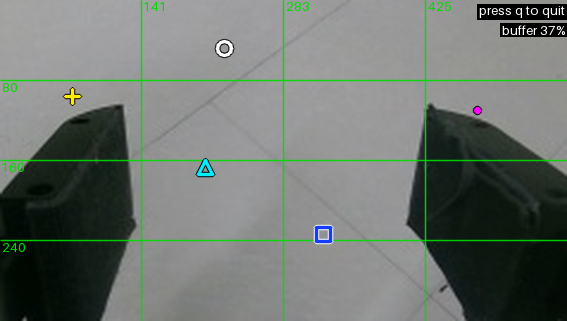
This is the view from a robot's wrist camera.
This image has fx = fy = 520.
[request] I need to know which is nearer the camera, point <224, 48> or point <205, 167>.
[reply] Point <205, 167>
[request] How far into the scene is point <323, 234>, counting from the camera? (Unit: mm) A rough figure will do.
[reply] About 155 millimeters
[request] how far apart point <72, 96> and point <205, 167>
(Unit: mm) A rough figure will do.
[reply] About 54 millimeters
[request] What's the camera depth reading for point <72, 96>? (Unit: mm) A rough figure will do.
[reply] About 173 millimeters
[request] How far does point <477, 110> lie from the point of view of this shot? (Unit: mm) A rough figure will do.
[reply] About 183 millimeters
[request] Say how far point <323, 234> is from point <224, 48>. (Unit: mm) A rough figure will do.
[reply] About 80 millimeters
